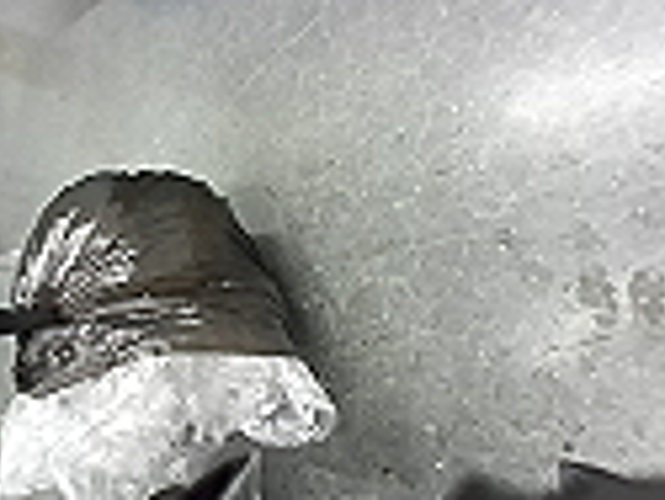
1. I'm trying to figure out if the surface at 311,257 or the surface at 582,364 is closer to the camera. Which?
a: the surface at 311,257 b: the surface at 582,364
b: the surface at 582,364
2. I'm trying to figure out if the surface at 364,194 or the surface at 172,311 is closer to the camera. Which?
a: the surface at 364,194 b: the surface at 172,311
b: the surface at 172,311
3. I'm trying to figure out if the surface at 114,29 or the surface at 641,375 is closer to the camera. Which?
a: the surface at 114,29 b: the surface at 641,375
b: the surface at 641,375
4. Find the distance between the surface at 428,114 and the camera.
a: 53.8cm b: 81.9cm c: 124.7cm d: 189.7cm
a: 53.8cm
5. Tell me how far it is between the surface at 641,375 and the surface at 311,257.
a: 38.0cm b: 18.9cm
a: 38.0cm
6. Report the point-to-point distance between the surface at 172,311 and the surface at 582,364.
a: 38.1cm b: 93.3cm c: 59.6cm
a: 38.1cm
